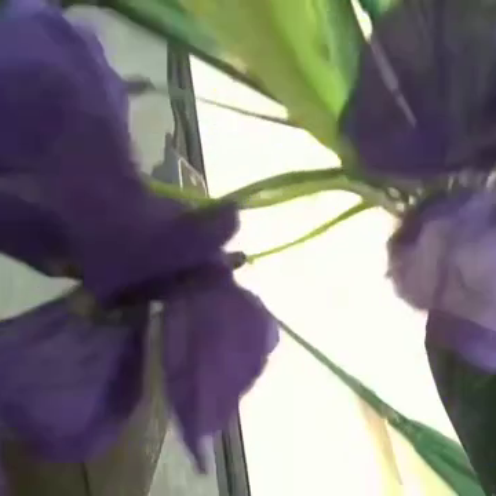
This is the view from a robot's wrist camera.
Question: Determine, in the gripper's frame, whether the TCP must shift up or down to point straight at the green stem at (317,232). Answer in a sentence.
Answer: It's down.

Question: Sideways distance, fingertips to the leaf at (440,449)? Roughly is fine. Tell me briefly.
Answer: 0.09 m right, approximately.

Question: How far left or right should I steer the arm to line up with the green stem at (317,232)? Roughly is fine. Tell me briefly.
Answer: Close to 0.03 m right.

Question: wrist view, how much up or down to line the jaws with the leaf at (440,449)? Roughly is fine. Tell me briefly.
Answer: Should be 0.14 m down.

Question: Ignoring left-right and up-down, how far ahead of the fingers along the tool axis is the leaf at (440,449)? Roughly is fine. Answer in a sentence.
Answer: It's 0.10 m.

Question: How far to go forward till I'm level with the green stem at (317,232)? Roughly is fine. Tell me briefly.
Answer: Roughly 0.24 m ahead of the tips.

